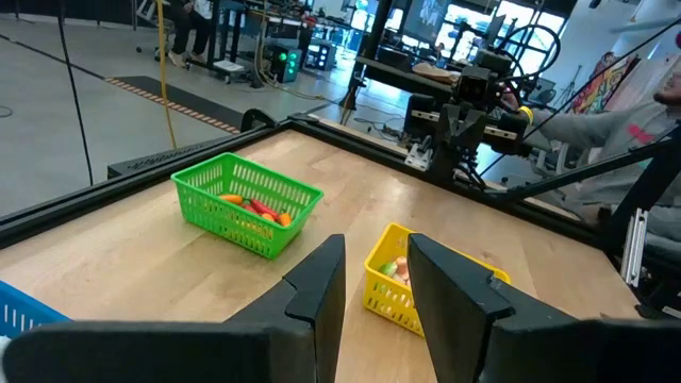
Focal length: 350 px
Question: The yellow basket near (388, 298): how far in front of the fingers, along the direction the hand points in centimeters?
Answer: 19 cm

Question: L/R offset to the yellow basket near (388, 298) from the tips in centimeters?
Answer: Right: 3 cm

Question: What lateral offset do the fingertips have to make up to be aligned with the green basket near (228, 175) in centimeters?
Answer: Left: 17 cm

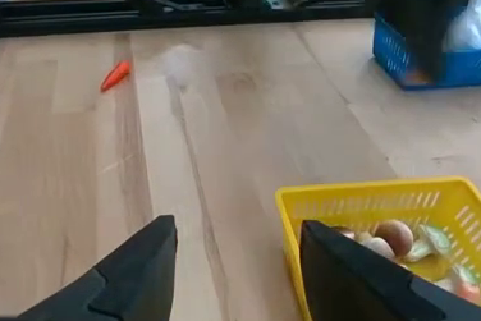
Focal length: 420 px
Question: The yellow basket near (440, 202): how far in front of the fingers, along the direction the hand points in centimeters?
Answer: 19 cm

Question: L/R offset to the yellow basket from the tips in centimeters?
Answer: Right: 17 cm

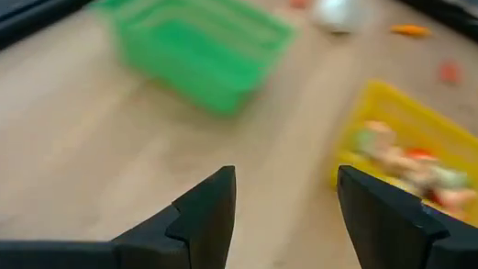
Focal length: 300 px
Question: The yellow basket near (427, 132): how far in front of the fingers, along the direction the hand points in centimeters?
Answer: 19 cm

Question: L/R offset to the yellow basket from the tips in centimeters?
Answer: Right: 16 cm

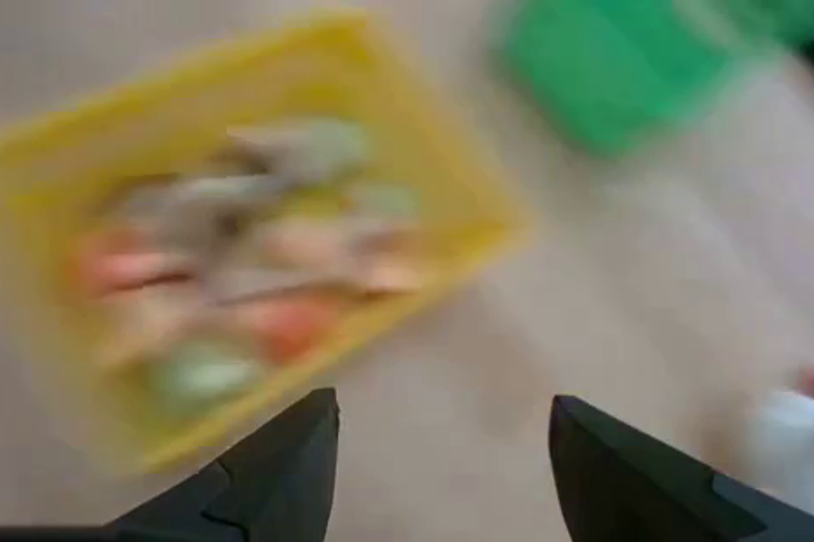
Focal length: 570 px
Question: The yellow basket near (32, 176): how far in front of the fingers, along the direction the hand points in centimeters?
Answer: 9 cm

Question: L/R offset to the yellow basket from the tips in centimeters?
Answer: Left: 13 cm

